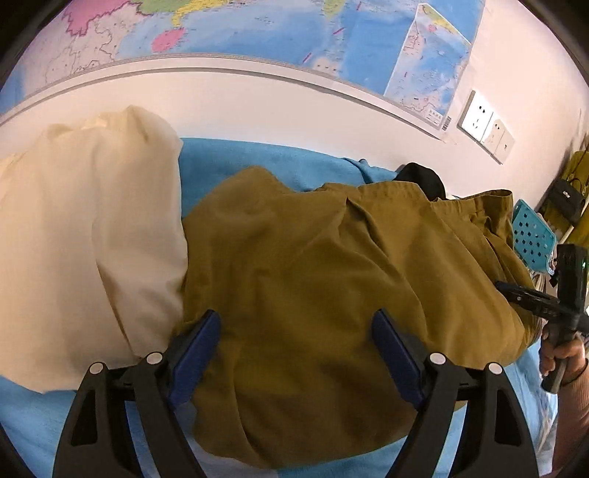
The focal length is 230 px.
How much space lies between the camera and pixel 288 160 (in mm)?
283

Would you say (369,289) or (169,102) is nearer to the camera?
(369,289)

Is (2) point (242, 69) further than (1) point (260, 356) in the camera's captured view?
Yes

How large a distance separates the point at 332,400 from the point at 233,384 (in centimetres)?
4.7

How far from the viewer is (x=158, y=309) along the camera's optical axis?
95 millimetres

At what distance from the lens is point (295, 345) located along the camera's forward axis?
0.105m

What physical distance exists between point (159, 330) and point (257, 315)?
5.2 cm

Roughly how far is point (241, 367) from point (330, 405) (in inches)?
1.83

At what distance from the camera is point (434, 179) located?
329mm

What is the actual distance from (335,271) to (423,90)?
32.5 cm

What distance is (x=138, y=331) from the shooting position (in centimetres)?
8.4

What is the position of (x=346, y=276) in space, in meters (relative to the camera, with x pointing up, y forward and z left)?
(-0.013, 0.128, -0.029)

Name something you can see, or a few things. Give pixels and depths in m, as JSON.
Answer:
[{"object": "trousers", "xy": [331, 279], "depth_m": 0.128}]

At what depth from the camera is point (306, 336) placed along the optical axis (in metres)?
0.107

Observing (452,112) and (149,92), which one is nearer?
(149,92)

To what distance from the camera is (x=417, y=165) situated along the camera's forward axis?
0.331 metres

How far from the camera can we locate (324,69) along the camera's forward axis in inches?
8.19

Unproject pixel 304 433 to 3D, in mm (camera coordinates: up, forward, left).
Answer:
(-80, 78, -4)
